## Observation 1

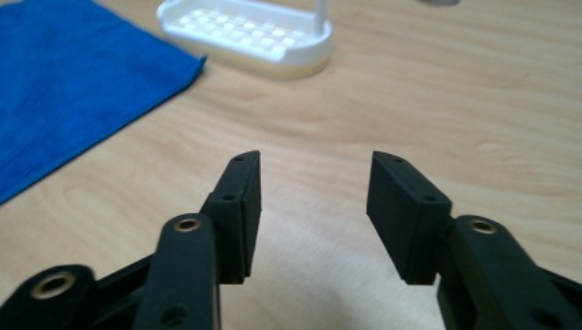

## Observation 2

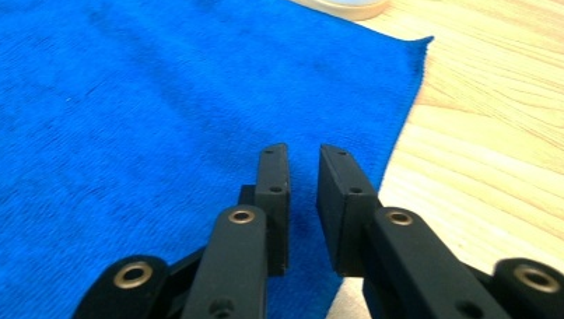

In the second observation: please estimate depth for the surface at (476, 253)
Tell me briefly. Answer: Roughly 12.1 cm from the viewpoint.
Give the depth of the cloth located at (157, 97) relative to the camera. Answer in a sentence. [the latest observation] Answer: I'd say 14.8 cm.
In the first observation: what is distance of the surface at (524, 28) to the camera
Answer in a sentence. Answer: Its depth is about 28.6 cm.
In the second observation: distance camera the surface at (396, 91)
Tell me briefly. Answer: About 16.4 cm from the camera.
